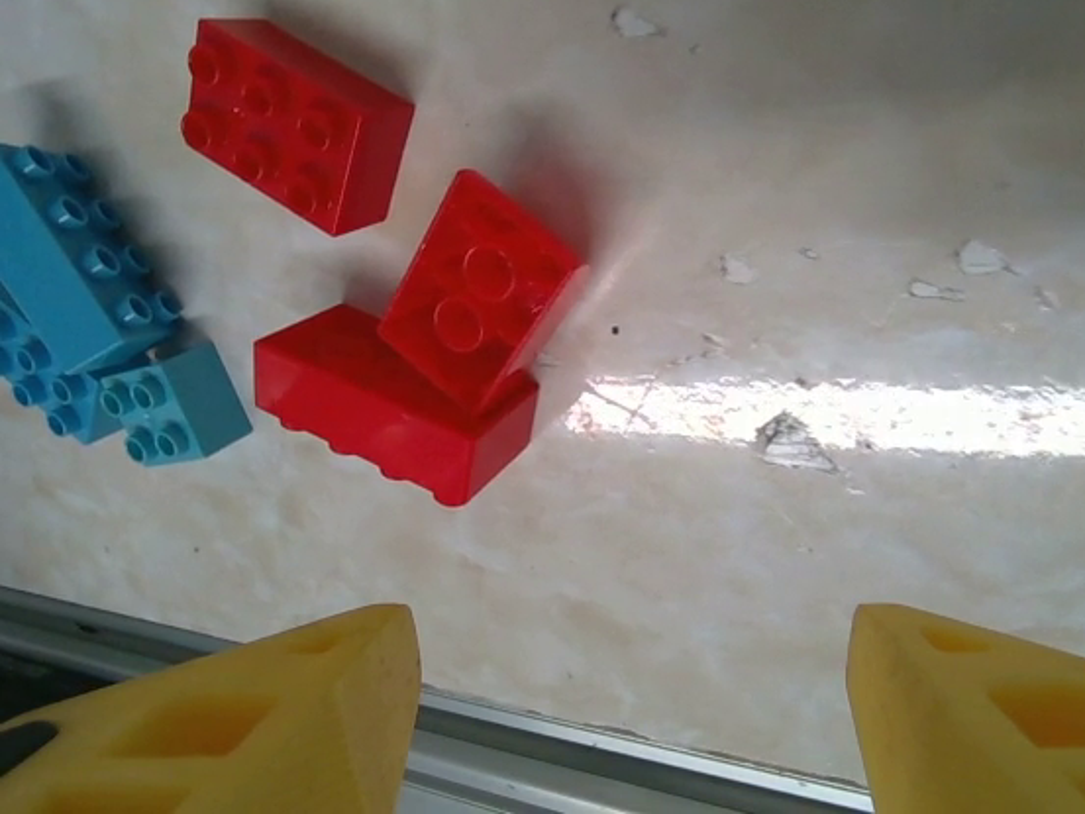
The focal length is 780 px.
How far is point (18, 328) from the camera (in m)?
0.247
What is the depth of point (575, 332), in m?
0.187
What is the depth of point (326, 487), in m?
0.244
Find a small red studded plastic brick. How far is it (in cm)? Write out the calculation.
Location: (281, 116)
Edge pixels: (188, 63), (392, 181)
Span in the image = √((392 - 188)² + (181 - 63)²) = 236 px
True span ≈ 5.3 cm
Depth = focal length × true span / span in the image = 780 × 5.3 / 236 = 17.5 cm
